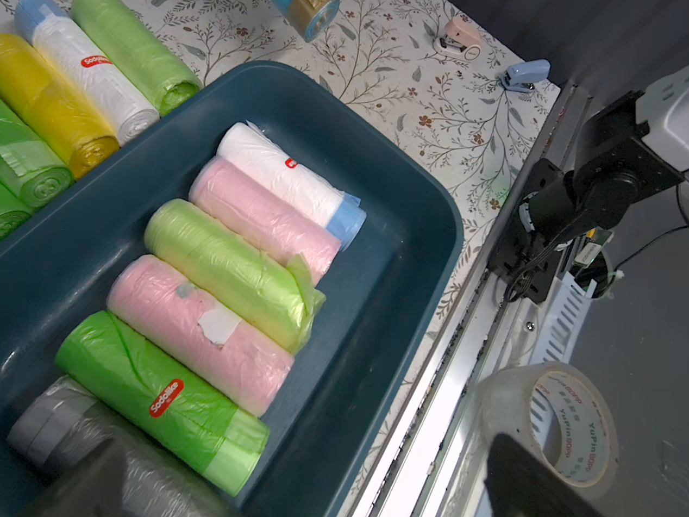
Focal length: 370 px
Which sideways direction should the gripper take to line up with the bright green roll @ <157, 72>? Left
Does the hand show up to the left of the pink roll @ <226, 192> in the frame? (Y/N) N
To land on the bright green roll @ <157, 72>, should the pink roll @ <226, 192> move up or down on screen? Up
